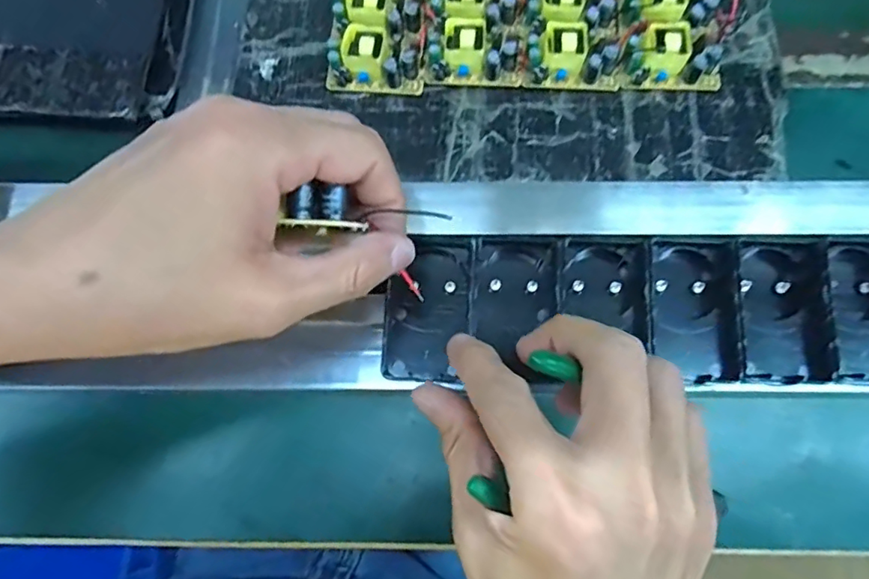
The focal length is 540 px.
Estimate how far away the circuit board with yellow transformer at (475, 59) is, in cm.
35.3
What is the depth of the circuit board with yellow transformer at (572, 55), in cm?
35.1
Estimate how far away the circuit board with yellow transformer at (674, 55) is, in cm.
34.8
